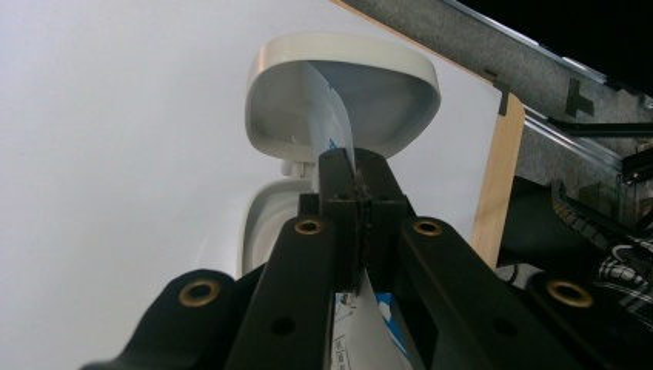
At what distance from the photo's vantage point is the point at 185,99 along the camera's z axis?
0.280 metres

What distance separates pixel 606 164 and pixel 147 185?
1519 mm

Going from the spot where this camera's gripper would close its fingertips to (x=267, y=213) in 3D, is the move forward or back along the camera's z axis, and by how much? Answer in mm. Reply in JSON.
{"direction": "forward", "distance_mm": 64}

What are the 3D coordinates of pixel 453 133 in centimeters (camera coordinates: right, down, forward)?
(12.9, -5.2, 33.9)

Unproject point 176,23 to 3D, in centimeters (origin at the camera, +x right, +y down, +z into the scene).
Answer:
(-13.6, -14.6, 30.0)

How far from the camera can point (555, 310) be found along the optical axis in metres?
0.059

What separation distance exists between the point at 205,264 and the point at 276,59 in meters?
0.184

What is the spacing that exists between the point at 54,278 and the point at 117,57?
0.178 m

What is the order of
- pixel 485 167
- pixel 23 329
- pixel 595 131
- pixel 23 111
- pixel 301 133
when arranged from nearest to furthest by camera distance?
pixel 301 133
pixel 23 329
pixel 23 111
pixel 485 167
pixel 595 131

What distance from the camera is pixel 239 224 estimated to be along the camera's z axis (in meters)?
0.259

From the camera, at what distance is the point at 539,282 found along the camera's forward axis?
2.57 inches

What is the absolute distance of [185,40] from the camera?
0.973 feet

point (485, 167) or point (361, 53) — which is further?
point (485, 167)

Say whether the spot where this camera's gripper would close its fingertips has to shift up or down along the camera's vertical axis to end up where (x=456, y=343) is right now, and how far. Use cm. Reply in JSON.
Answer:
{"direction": "down", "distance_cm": 2.4}

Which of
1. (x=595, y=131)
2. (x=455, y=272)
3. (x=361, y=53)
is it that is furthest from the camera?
(x=595, y=131)

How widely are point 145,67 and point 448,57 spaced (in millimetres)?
1160

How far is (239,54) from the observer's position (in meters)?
0.306

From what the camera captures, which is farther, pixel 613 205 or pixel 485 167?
pixel 613 205

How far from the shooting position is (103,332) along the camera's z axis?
217mm

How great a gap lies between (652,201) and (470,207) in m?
1.375

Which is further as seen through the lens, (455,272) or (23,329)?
(23,329)

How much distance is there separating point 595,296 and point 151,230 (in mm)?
254

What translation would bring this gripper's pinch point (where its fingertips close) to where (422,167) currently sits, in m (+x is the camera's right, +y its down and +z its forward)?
(0.081, -0.019, 0.206)

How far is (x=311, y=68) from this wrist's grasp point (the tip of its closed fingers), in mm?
41

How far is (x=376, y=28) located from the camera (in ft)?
1.181

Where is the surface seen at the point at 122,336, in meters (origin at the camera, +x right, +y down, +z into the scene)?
(-0.135, 0.100, 0.219)

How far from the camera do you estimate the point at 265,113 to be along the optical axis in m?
0.138
